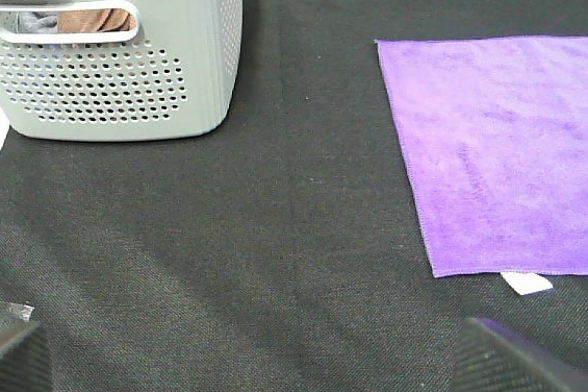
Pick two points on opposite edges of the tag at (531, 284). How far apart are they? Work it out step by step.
Actual size ≈ 3.3 cm
Edges: (508, 284), (552, 284)
Size in the image = 552 - 508 = 44 px
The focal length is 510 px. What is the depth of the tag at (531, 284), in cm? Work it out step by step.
Depth = focal length * actual size / size in the image = 510 * 3.3 / 44 = 38.2 cm
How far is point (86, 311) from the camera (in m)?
0.407
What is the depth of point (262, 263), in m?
0.427
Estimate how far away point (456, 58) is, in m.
0.586
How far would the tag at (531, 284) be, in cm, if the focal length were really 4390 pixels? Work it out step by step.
Depth = focal length * actual size / size in the image = 4390 * 3.3 / 44 = 329.2 cm
